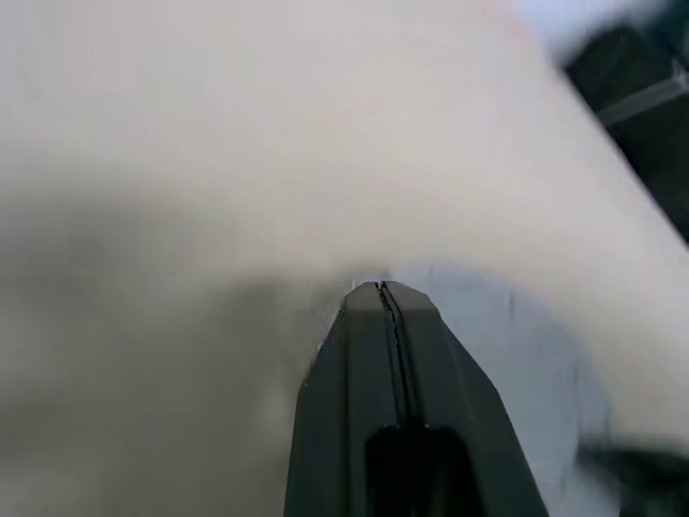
**Question:** How far into the scene is the point at (373,349), counting from the camera in inches? A rough figure will do.
**Answer:** 3 inches

**Question:** i need the depth for the point at (511,434)
[inches] A rough figure will do.
**Answer:** 2 inches

**Question:** What's the straight distance from the point at (511,434) over to the point at (283,271) in inches? A rough figure will do.
**Answer:** 4 inches

**Question:** Which is at less depth: the point at (283,271) or the point at (377,375)?
**Answer:** The point at (377,375)

